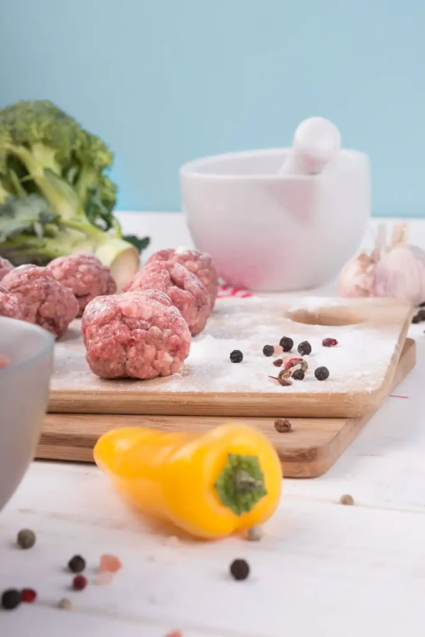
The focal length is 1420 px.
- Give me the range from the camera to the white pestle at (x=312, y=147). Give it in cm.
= 76.4
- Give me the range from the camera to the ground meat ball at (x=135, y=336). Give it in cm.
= 57.0
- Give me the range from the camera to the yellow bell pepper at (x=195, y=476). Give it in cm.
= 44.9
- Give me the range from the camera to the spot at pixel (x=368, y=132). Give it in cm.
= 105.8
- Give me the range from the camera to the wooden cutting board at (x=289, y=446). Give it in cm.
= 50.8
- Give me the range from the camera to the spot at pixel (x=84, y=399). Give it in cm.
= 55.3
